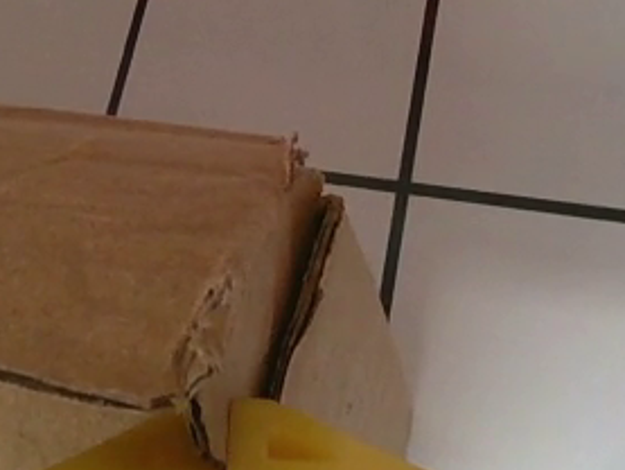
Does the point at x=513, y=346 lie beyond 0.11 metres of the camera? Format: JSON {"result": true}
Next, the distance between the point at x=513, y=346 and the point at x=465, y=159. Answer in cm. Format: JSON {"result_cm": 5.5}
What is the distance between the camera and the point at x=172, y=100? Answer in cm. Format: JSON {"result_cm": 29.1}
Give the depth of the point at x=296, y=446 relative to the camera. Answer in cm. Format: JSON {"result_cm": 8.3}
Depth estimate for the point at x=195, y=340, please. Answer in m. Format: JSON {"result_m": 0.086}
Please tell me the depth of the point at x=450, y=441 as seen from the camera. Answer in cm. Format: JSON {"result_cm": 25.1}
